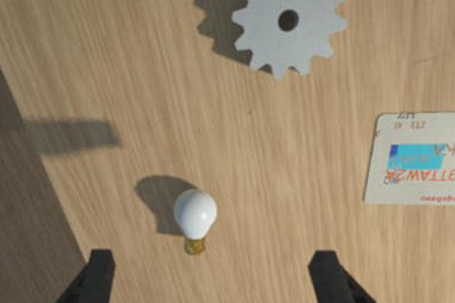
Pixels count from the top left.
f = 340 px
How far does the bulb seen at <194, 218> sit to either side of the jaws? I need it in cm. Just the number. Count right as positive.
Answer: -0.5
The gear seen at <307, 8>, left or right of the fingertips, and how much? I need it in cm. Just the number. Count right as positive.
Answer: +4.4
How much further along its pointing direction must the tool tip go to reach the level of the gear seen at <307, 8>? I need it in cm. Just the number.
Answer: 9.2
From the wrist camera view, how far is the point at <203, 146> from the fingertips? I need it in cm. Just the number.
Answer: 9.0
